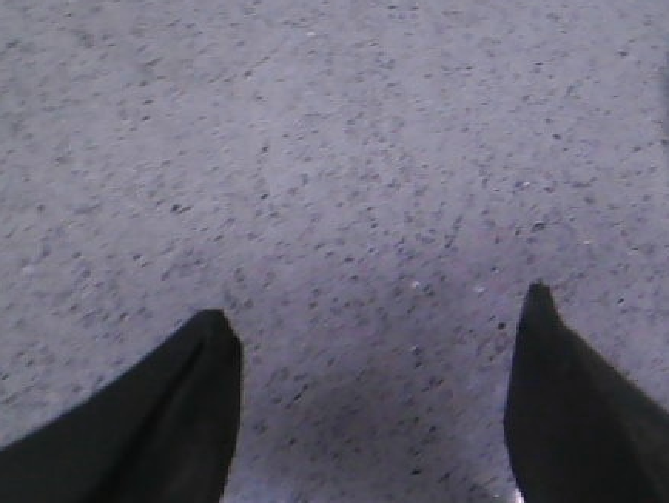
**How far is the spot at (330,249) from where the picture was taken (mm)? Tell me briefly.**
About 285 mm.

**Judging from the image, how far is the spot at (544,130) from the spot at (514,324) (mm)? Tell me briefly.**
Just about 78 mm.

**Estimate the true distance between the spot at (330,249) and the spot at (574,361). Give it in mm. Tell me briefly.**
roughly 186 mm

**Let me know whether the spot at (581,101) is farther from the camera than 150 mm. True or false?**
true

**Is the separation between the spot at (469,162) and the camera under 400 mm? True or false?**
true

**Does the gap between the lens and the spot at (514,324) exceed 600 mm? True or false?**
false

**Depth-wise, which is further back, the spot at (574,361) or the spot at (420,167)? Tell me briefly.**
Probably the spot at (420,167).

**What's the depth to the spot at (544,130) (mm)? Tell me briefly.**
The spot at (544,130) sits about 291 mm away.

